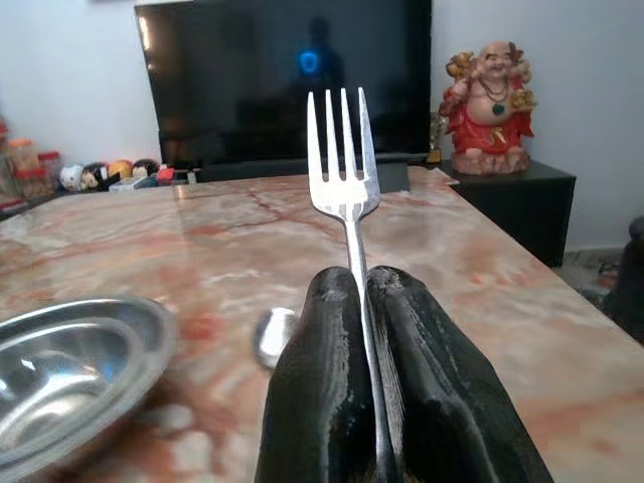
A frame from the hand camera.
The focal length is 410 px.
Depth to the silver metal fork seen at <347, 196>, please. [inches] 5.3 in
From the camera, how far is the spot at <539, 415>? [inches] 9.7 in
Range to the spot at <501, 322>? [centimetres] 33.8 cm
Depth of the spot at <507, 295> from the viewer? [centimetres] 37.7 cm
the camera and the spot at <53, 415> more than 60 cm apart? Nope
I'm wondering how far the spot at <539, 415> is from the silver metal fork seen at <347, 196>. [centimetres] 20.6 cm
